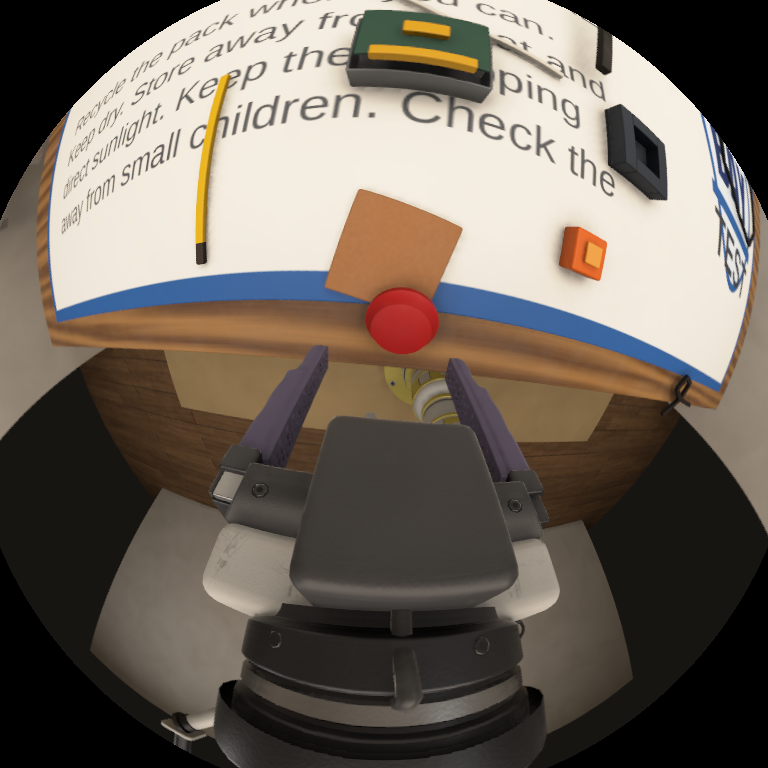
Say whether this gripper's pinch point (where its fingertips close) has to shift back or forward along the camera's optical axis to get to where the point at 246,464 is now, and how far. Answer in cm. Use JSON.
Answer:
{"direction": "back", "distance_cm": 9.9}

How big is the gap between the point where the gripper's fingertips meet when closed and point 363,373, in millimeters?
1004

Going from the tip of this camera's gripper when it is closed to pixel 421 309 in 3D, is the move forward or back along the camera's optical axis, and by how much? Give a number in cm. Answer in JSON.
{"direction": "forward", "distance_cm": 2.8}

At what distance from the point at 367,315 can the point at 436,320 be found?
61mm

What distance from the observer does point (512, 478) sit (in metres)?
0.08

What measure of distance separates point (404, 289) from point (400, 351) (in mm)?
57

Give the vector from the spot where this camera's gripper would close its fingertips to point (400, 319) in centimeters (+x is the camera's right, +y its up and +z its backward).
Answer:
(1.1, 3.8, -3.1)

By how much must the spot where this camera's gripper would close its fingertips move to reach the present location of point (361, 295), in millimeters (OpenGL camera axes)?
(-23, 63, -44)

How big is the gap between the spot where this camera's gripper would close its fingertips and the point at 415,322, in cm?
5.3

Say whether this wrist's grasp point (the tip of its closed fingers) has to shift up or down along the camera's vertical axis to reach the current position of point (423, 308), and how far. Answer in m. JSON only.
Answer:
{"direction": "up", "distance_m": 0.047}

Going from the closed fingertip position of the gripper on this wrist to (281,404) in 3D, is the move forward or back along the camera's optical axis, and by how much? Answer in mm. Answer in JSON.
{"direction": "back", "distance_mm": 66}

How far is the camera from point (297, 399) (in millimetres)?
108

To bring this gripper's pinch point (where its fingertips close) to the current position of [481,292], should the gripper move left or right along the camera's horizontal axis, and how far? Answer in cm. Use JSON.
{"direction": "right", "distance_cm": 8.8}

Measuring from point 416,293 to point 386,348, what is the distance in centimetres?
5.7

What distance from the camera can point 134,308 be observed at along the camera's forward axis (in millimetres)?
216

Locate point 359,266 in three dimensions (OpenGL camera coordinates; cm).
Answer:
(-2.1, 10.0, -19.8)

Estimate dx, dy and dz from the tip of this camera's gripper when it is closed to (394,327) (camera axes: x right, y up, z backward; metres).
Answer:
(0.006, 0.032, -0.037)

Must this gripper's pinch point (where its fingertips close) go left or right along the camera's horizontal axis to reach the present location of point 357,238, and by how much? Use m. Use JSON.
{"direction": "left", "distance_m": 0.025}

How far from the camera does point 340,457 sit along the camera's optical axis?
0.04 meters

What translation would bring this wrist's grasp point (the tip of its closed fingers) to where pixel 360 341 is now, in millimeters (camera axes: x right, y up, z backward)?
(-26, 28, -78)
